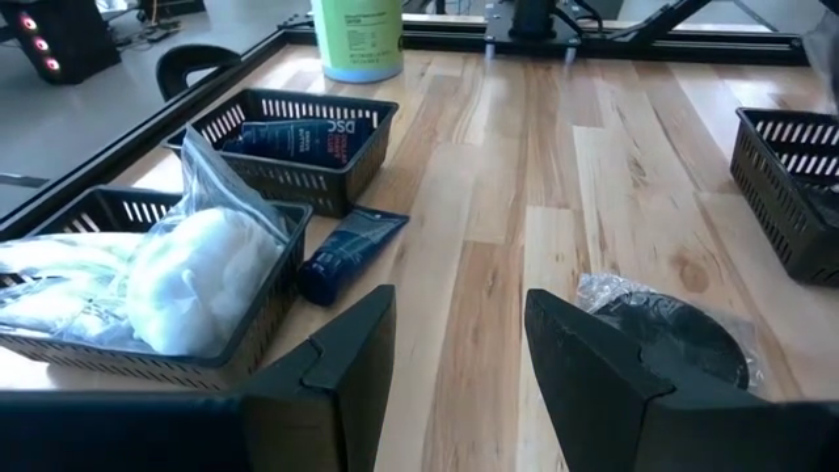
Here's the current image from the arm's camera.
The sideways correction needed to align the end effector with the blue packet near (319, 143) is 10 cm to the left.
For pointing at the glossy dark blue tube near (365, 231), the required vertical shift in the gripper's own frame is down.
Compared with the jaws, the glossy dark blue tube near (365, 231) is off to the left.
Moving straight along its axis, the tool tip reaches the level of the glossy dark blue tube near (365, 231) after 19 cm.
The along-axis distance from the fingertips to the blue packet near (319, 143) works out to 26 cm.
